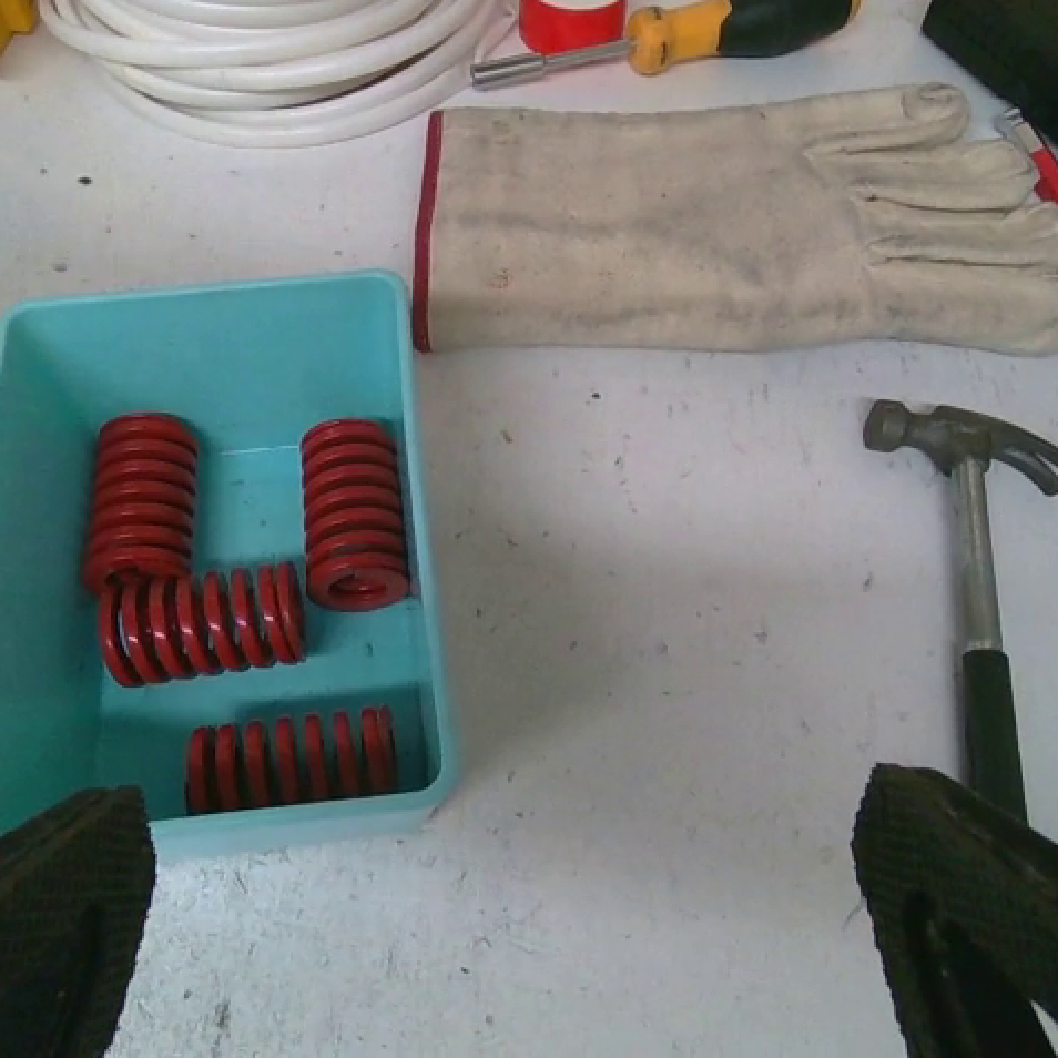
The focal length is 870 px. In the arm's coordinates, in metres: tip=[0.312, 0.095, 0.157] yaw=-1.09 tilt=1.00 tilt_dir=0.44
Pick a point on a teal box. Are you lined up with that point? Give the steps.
Teal box: at (258, 360)
Where the gripper would land if lowered vertically: (466, 936)
Error right in the image ≈ -0.062 m
Error up in the image ≈ 0.149 m
Image right, in the arm's axes = (cos(yaw), sin(yaw)) = (cos(-1.09), sin(-1.09)) = (0.462, -0.887)
Image up, in the arm's axes = (-sin(yaw), cos(yaw)) = (0.887, 0.462)
Move = error right · image right + error up · image up = -0.062 · (0.462, -0.887) + 0.149 · (0.887, 0.462) = (0.104, 0.124) m
Target = tip + move = (0.312, 0.095) + (0.104, 0.124) = (0.416, 0.219) m
Length of the move = √(0.104² + 0.124²) = 0.162 m
Lined up (within 0.02 m)? 0.162 ≥ 0.02, so no
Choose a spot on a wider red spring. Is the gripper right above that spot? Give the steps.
Wider red spring: at (165, 626)
Where the gripper would land if lowered vertically: (466, 936)
Error right in the image ≈ -0.080 m
Error up in the image ≈ 0.071 m
Image right, in the arm's axes = (cos(yaw), sin(yaw)) = (cos(-1.09), sin(-1.09)) = (0.462, -0.887)
Image up, in the arm's axes = (-sin(yaw), cos(yaw)) = (0.887, 0.462)
Move = error right · image right + error up · image up = -0.080 · (0.462, -0.887) + 0.071 · (0.887, 0.462) = (0.026, 0.104) m
Target = tip + move = (0.312, 0.095) + (0.026, 0.104) = (0.338, 0.199) m
Length of the move = √(0.026² + 0.104²) = 0.107 m
Lined up (within 0.02 m)? 0.107 ≥ 0.02, so no
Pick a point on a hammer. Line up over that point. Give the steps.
Hammer: at (959, 438)
Where the gripper would land if lowered vertically: (466, 936)
Error right in the image ≈ 0.161 m
Error up in the image ≈ 0.146 m
Image right, in the arm's axes = (cos(yaw), sin(yaw)) = (cos(-1.09), sin(-1.09)) = (0.462, -0.887)
Image up, in the arm's axes = (-sin(yaw), cos(yaw)) = (0.887, 0.462)
Move = error right · image right + error up · image up = 0.161 · (0.462, -0.887) + 0.146 · (0.887, 0.462) = (0.204, -0.075) m
Target = tip + move = (0.312, 0.095) + (0.204, -0.075) = (0.516, 0.020) m
Length of the move = √(0.204² + (-0.075)²) = 0.217 m
Lined up before the move (within 0.02 m)? 0.217 ≥ 0.02, so no
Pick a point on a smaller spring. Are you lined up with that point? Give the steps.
Smaller spring: at (249, 770)
Where the gripper would land if lowered vertically: (466, 936)
Error right in the image ≈ -0.054 m
Error up in the image ≈ 0.034 m
Image right, in the arm's axes = (cos(yaw), sin(yaw)) = (cos(-1.09), sin(-1.09)) = (0.462, -0.887)
Image up, in the arm's axes = (-sin(yaw), cos(yaw)) = (0.887, 0.462)
Move = error right · image right + error up · image up = -0.054 · (0.462, -0.887) + 0.034 · (0.887, 0.462) = (0.005, 0.064) m
Target = tip + move = (0.312, 0.095) + (0.005, 0.064) = (0.317, 0.159) m
Length of the move = √(0.005² + 0.064²) = 0.064 m
Lined up (within 0.02 m)? 0.064 ≥ 0.02, so no
